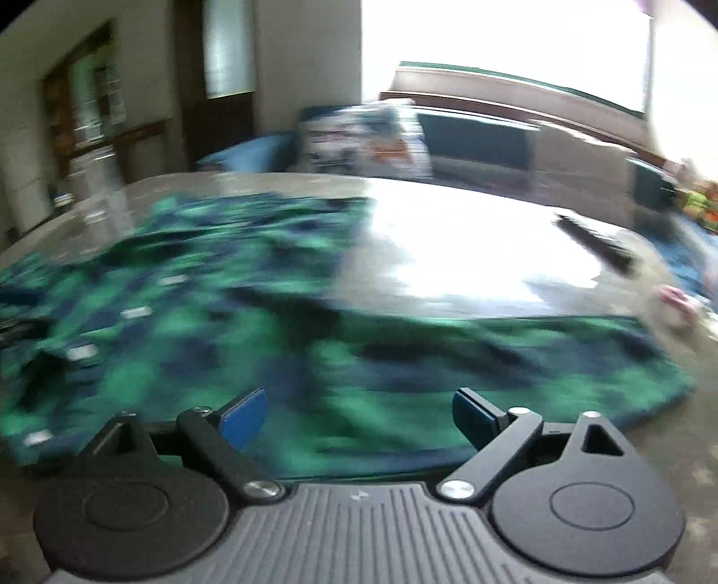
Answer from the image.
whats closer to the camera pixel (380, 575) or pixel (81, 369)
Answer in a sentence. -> Comparing pixel (380, 575) with pixel (81, 369), the nearer to the camera is pixel (380, 575).
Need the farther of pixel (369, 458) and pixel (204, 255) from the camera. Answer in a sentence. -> Of pixel (369, 458) and pixel (204, 255), the one with the larger depth is pixel (204, 255).
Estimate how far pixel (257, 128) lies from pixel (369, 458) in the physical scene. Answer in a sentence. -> Pixel (257, 128) lies at a distance from pixel (369, 458) of about 2442 mm.
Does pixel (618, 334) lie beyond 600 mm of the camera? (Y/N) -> N.
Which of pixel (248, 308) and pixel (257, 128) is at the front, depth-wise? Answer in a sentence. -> Comparing pixel (248, 308) and pixel (257, 128), the smaller distance from the camera belongs to pixel (248, 308).
